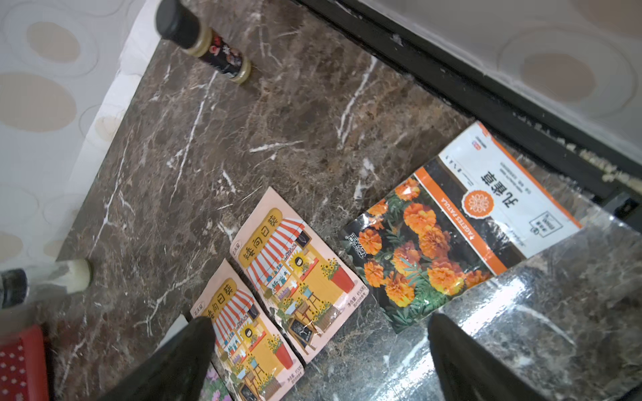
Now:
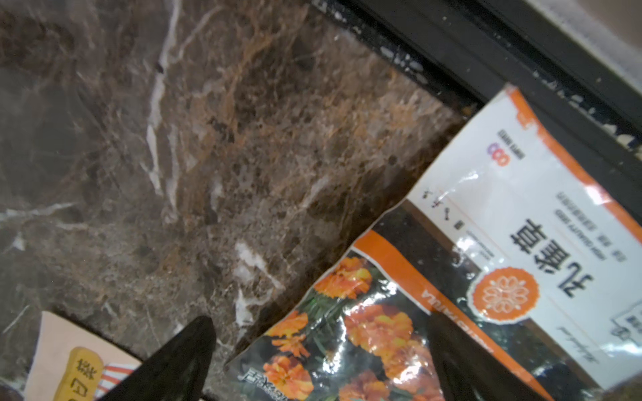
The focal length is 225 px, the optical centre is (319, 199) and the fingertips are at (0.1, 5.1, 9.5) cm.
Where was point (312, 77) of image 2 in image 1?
[406, 99]
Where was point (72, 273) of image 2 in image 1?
[288, 170]
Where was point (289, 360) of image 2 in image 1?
[372, 231]
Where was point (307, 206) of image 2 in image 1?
[396, 143]
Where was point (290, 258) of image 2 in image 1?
[385, 165]
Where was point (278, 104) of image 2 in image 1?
[392, 107]
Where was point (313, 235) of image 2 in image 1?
[397, 155]
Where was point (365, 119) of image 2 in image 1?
[423, 112]
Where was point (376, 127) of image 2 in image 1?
[427, 115]
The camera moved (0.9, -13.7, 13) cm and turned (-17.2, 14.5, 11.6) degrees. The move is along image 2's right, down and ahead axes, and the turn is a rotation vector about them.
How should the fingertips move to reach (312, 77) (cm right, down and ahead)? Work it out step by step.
Same point in image 1: (406, 99)
Lens distortion: small, but non-square pixels can throw off triangulation
Depth ≈ 7.8 cm
Right of the camera ≈ -0.3 cm
Down from the camera ≈ -3.9 cm
Offset = (right, down, depth) - fingertips = (-0.3, -3.9, 7.8) - (0.1, 5.1, 9.5) = (-0.4, -9.0, -1.7) cm
Would the fingertips close on that exact spot? no
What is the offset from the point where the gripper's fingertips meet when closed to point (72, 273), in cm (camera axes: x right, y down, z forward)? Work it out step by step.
Same point in image 1: (288, 170)
Lens distortion: small
With the camera's turn undone = (288, 170) rotated by (17.2, -14.5, -11.6) degrees = (207, 106)
Disparity in y = 106 - 273 = -167 px
Pixels from centre = 106 - 199 = -93 px
Depth = (focal length · move down - pixels from centre · move ahead) / disparity = (225 · (-13.7) - (-93) · 13) / (-167) = (-3082.5 - (-1209)) / (-167) = -1873.5 / (-167) = 11.2 cm
Right of the camera ≈ -12.4 cm
Down from the camera ≈ 3.5 cm
Offset = (right, down, depth) - fingertips = (-12.4, 3.5, 11.2) - (0.1, 5.1, 9.5) = (-12.5, -1.6, 1.7) cm
Would the fingertips close on that exact spot? no
